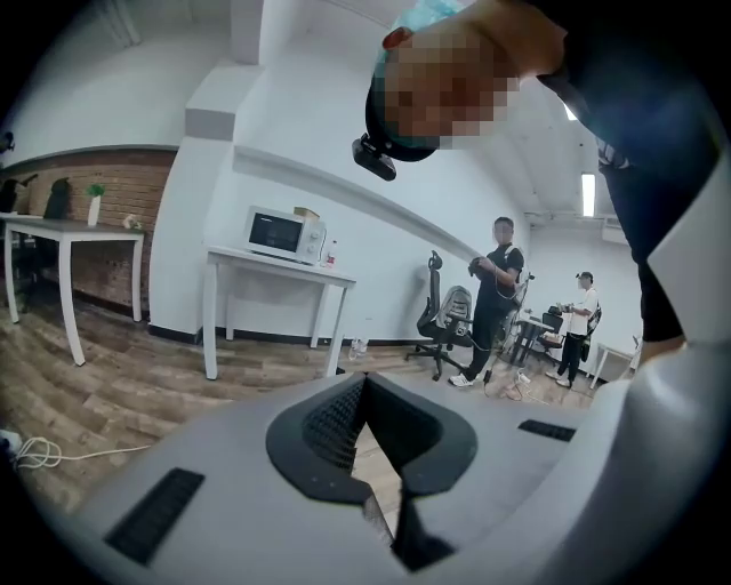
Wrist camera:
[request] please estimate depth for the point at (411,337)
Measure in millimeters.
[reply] approximately 2120 millimeters
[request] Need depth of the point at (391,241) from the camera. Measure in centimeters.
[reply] approximately 170.4 centimeters
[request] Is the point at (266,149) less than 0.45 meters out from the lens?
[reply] no
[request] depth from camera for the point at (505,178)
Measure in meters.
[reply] approximately 2.241 meters
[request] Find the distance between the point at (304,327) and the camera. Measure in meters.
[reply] approximately 1.501 meters
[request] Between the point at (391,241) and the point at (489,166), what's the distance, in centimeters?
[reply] approximately 229.1 centimeters
